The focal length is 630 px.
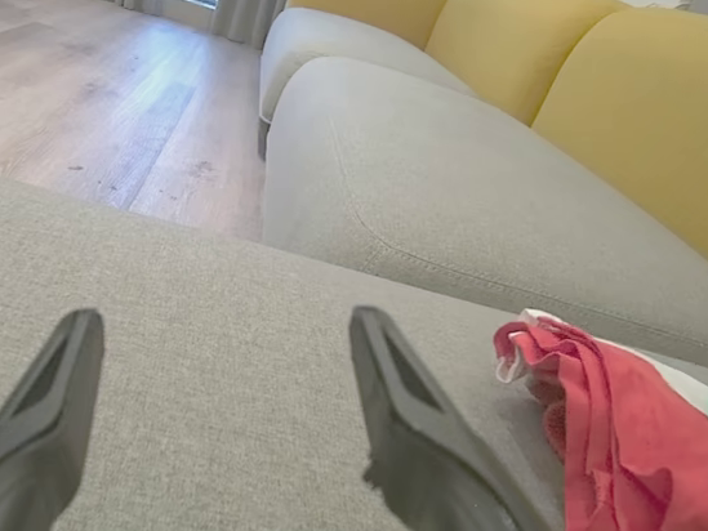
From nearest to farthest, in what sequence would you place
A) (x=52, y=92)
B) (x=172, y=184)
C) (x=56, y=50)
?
(x=172, y=184)
(x=52, y=92)
(x=56, y=50)

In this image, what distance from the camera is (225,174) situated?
1584mm

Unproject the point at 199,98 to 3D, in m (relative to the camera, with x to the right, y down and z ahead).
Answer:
(-0.527, -0.575, 2.123)

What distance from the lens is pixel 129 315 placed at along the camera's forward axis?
0.913ft

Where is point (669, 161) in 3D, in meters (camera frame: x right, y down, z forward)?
(0.525, -0.175, 1.192)

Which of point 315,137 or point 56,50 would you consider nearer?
point 315,137

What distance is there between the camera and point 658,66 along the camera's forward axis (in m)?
1.32

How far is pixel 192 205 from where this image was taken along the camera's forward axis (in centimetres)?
135.0

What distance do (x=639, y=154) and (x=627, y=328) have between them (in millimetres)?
704

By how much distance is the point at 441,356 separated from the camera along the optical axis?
1.159ft

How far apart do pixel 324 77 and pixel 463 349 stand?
1.03 meters

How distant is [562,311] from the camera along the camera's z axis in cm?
65.7

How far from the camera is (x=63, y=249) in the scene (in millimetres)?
314

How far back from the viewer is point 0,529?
6.0cm

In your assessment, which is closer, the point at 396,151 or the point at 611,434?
the point at 611,434

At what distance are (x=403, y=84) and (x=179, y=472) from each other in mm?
1236

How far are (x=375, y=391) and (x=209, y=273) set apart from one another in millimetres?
268

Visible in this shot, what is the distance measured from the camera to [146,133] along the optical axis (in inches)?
64.53

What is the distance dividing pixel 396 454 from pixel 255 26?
3708mm

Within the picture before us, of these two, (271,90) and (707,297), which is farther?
(271,90)

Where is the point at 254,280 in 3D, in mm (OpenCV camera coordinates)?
(-57, 9, 362)

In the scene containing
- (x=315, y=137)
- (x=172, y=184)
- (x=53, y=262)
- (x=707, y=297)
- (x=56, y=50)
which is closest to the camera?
(x=53, y=262)

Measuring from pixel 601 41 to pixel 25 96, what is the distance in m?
1.42
